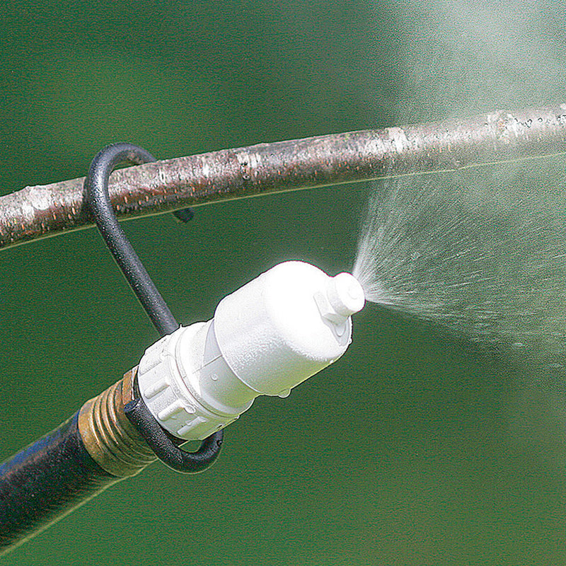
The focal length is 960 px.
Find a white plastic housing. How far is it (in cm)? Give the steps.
Position in the image: (250, 348)
Endpoints: (150, 409), (358, 282)
Size in pixels = sqrt((358 - 150)**2 + (409 - 282)**2) = 244 px
Real size ~ 7.6 cm
Depth = focal length * real size / size in pixels = 960 * 7.6 / 244 = 29.9 cm
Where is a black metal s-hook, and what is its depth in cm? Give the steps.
Position in the image: (144, 298)
Endpoints: (105, 148), (184, 471)
Size in pixels = sqrt((184 - 105)**2 + (471 - 148)**2) = 333 px
Real size ~ 12.2 cm
Depth = focal length * real size / size in pixels = 960 * 12.2 / 333 = 35.2 cm
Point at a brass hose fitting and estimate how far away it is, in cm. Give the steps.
Position in the image: (114, 431)
Endpoints: (105, 391), (124, 476)
Size in pixels = sqrt((124 - 105)**2 + (476 - 391)**2) = 87 px
Real size ~ 3.0 cm
Depth = focal length * real size / size in pixels = 960 * 3.0 / 87 = 33.1 cm
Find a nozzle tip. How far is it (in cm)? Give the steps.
Position in the image: (346, 294)
Endpoints: (338, 274), (353, 313)
Size in pixels = sqrt((353 - 338)**2 + (313 - 274)**2) = 42 px
Real size ~ 1.3 cm
Depth = focal length * real size / size in pixels = 960 * 1.3 / 42 = 29.7 cm
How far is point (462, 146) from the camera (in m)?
0.44
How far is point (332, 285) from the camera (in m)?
0.29
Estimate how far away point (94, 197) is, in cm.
37.3
